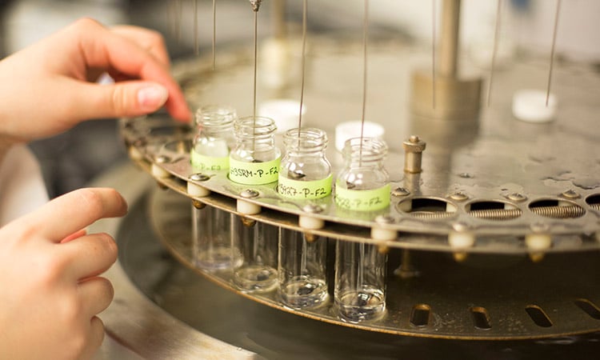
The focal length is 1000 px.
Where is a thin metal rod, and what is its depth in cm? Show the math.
Location: (255, 63)
Edges: (254, 124), (257, 11)
Size in pixels = √((257 - 254)² + (124 - 11)²) = 113 px
Physical size ≈ 5.8 cm
Depth = focal length × physical size / size in pixels = 1000 × 5.8 / 113 = 51.3 cm
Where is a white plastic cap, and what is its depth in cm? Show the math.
Location: (356, 132)
Edges: (335, 135), (382, 127)
Size in pixels = √((382 - 335)² + (135 - 127)²) = 48 px
Physical size ≈ 2.8 cm
Depth = focal length × physical size / size in pixels = 1000 × 2.8 / 48 = 58.3 cm
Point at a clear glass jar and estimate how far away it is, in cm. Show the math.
Location: (361, 256)
Edges: (358, 322), (366, 138)
Size in pixels = √((366 - 358)² + (322 - 138)²) = 184 px
Physical size ≈ 9.4 cm
Depth = focal length × physical size / size in pixels = 1000 × 9.4 / 184 = 51.1 cm
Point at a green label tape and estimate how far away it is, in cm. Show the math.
Location: (304, 188)
Edges: (277, 187), (330, 188)
Size in pixels = √((330 - 277)² + (188 - 187)²) = 53 px
Physical size ≈ 2.6 cm
Depth = focal length × physical size / size in pixels = 1000 × 2.6 / 53 = 49.1 cm
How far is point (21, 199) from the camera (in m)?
0.650
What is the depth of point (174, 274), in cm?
61.4
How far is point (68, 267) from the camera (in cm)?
48.9
